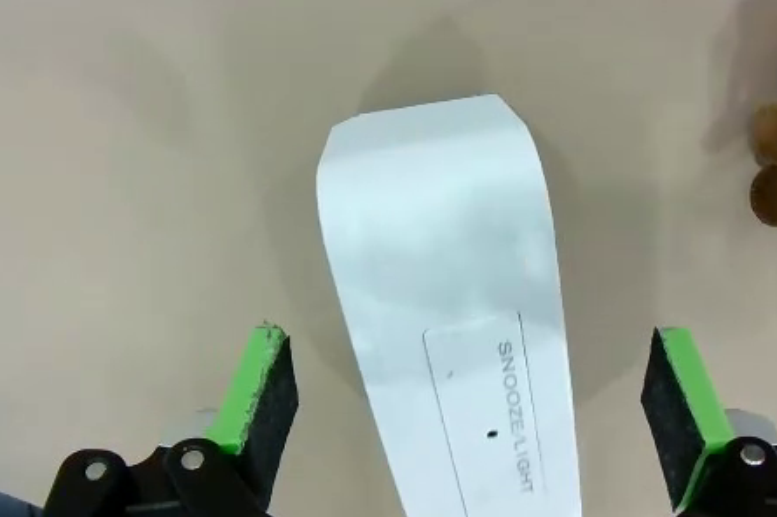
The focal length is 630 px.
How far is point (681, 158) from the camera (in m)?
0.20
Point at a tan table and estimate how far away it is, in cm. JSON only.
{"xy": [131, 18], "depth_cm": 17.5}
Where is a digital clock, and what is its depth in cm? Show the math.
Pixel: (435, 229)
Opposite edges: (356, 351), (563, 319)
Apparent size = √((563 - 356)² + (351 - 319)²) = 209 px
Real size ≈ 4.6 cm
Distance = focal length × real size / apparent size = 630 × 4.6 / 209 = 13.9 cm
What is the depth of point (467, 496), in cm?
15.1
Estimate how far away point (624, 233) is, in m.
0.21
